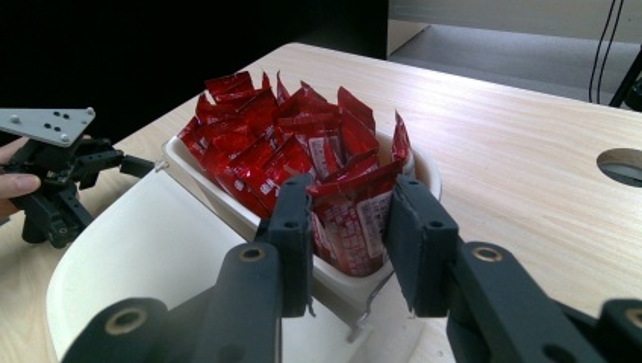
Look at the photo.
The red packet seen at (356, 220) further away than the point at (37, 204)? No.
What's the range from the camera to the point at (453, 179)? Approximately 12.5 inches.
what depth is the point at (600, 280) at Approximately 8.8 inches.
What's the as-the-crow-flies distance from the red packet seen at (356, 220) to the point at (190, 273)? Approximately 4.0 inches.
